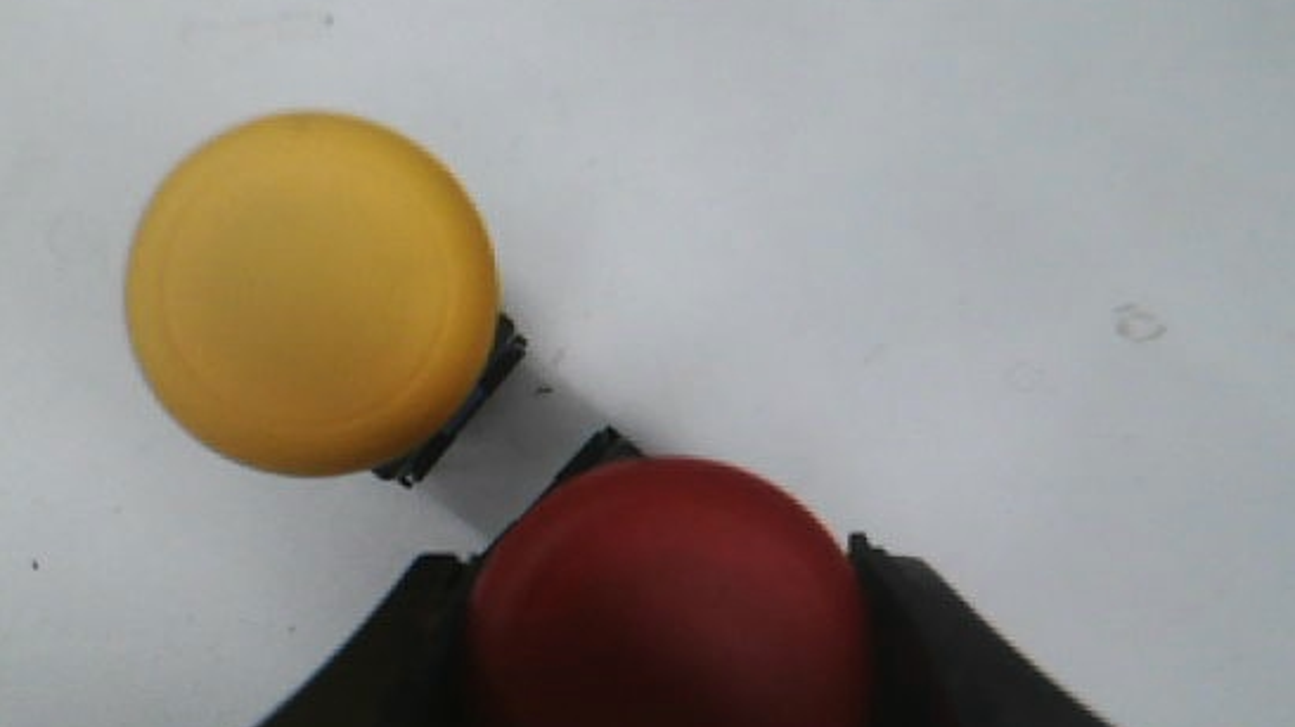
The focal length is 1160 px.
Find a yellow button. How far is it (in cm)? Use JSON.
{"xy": [311, 292], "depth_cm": 12.0}
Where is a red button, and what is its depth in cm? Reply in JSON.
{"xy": [668, 673], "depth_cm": 10.5}
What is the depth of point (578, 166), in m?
0.200
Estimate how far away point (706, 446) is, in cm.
20.0
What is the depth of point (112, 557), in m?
0.187
